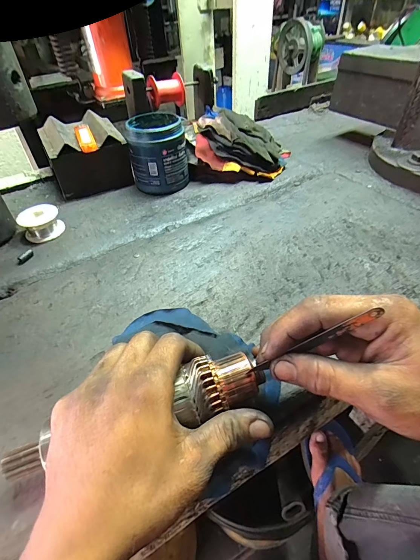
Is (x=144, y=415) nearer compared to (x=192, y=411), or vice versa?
(x=144, y=415)

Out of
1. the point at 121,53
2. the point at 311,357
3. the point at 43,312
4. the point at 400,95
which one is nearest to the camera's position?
the point at 311,357

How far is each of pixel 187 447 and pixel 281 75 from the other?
117.7 cm

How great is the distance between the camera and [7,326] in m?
0.329

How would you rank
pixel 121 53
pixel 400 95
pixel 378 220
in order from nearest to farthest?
pixel 378 220, pixel 400 95, pixel 121 53

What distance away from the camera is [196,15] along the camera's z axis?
904 mm

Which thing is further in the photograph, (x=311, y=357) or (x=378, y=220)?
(x=378, y=220)

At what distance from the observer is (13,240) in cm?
42.7

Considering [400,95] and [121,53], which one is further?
[121,53]

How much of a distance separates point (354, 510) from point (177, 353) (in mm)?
374

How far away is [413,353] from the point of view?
0.167m

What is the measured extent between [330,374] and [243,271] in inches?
8.19

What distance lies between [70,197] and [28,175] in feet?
0.366

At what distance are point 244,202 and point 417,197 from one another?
26.3 centimetres

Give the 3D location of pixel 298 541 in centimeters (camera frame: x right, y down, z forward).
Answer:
(23.6, 69.9, 80.6)

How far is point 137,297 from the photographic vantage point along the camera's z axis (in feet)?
1.156

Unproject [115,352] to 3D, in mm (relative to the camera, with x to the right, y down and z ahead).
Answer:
(-69, 53, 221)

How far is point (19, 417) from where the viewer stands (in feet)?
0.864

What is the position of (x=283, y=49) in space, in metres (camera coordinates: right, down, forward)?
(0.230, -0.723, 0.945)

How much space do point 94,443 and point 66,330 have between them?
0.189m

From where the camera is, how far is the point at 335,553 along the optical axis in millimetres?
421

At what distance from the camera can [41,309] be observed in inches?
13.50

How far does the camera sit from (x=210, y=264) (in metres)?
0.383
